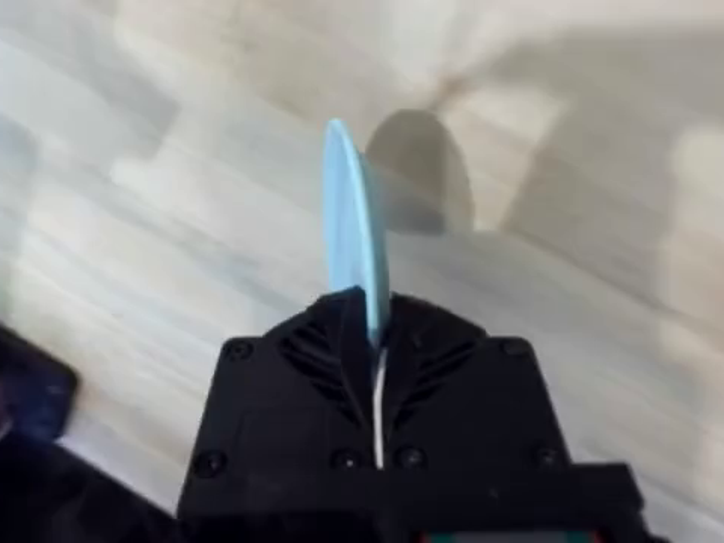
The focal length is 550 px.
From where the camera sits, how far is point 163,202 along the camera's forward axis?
347 millimetres

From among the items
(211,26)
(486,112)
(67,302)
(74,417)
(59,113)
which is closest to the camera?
(486,112)

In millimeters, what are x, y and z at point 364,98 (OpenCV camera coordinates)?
(1, -92, 292)

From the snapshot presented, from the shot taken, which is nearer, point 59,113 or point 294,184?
point 294,184

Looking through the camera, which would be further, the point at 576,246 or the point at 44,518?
the point at 44,518

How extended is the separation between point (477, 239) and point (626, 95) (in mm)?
100

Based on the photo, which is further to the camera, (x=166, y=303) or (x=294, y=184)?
(x=166, y=303)

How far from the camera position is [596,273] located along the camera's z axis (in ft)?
0.95

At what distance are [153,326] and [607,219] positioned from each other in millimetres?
293

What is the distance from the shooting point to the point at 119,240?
0.36 m

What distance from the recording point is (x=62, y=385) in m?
0.41

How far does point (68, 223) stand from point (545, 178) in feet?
1.00

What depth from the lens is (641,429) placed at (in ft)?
1.01

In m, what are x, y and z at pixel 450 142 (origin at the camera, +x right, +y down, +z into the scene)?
(0.046, -0.068, 0.287)

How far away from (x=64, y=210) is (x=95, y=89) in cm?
8.6

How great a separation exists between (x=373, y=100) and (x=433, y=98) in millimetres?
32

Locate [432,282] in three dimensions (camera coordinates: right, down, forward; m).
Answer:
(0.040, 0.006, 0.316)

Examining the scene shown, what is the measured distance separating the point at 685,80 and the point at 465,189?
11.2cm

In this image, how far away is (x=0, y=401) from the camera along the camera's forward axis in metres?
0.42

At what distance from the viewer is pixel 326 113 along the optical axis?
30.0 cm

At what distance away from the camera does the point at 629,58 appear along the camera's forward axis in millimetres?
251

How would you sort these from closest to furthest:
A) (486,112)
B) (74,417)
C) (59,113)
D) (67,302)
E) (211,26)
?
(486,112), (211,26), (59,113), (67,302), (74,417)

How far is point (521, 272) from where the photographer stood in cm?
30.0
